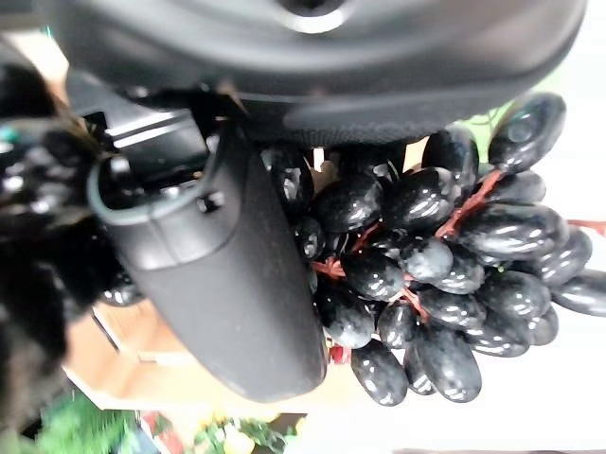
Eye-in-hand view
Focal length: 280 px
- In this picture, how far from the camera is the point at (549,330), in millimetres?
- 109 millimetres.
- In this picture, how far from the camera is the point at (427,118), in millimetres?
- 64 millimetres.
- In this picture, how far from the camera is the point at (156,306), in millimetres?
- 70 millimetres.
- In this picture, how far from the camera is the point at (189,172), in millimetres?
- 60 millimetres.
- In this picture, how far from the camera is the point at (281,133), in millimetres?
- 73 millimetres.
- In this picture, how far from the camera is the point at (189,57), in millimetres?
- 44 millimetres.
